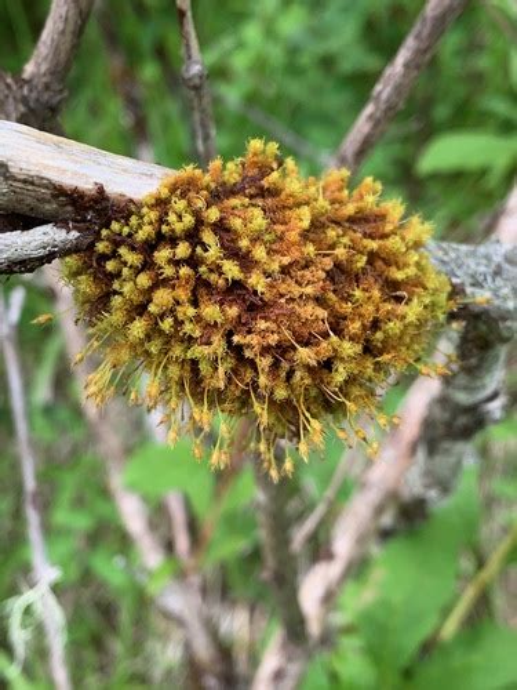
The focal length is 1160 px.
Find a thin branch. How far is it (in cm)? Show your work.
Location: (279, 554)
Opposite edges: (255, 462), (295, 643)
Size in pixels = sqrt((295 - 255)^2 + (643 - 462)^2) = 185 px
True size: about 4.2 cm
Depth = focal length * true size / size in pixels = 1160 * 4.2 / 185 = 26.3 cm
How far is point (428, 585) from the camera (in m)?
0.29
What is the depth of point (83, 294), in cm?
19.5
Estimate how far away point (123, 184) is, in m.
0.19
